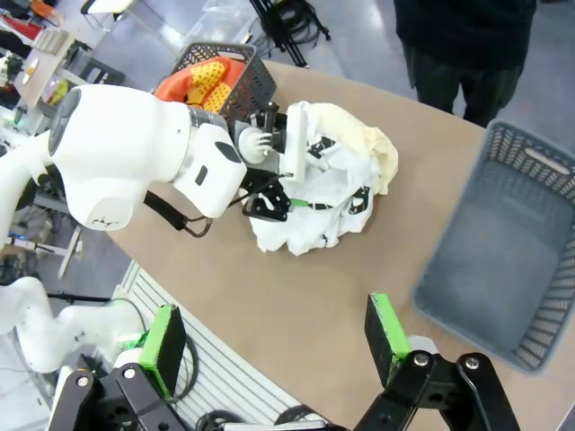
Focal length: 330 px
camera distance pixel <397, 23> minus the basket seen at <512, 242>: 20.4 centimeters
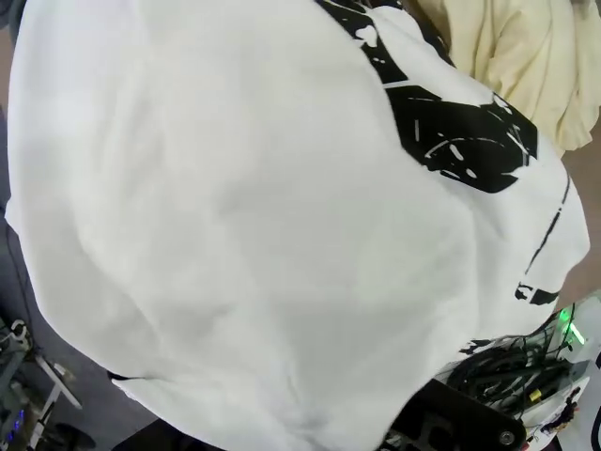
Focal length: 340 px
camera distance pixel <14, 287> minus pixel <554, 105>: 106.6 centimeters
